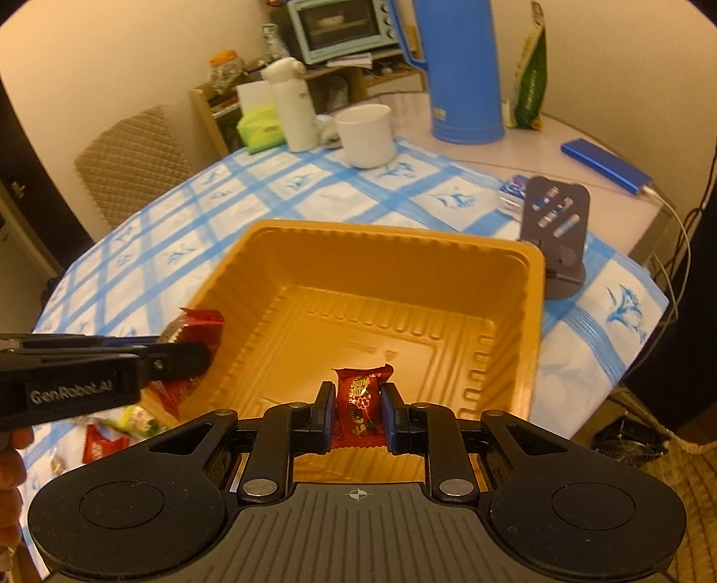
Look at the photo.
Give the pixel coordinates of the dark phone stand. (555, 229)
How far apart, point to point, are the small red candy near (360, 394) and the spot at pixel (372, 322) (inches)? Roughly is fine. 6 in
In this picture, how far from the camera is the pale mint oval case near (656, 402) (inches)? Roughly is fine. I can't see the pale mint oval case here.
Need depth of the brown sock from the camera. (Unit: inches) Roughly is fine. I don't see the brown sock anywhere in the frame.
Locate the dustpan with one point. I can't spot any dustpan.
